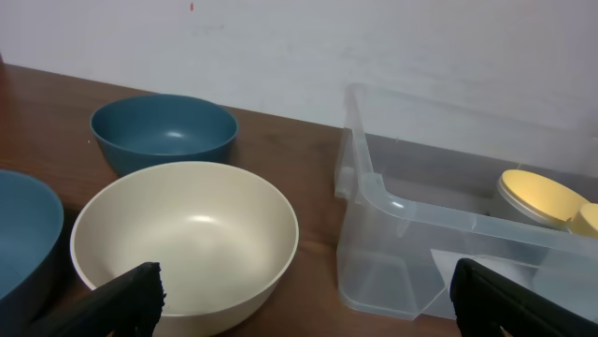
[request] Say someone nudges the blue bowl at (154, 129) straight toward the middle of the picture. Would it slide right or left?
[reply] Right.
[request] To hide the part of the container at (428, 150), which half of the photo should you cover, the left or right?
[reply] Right.
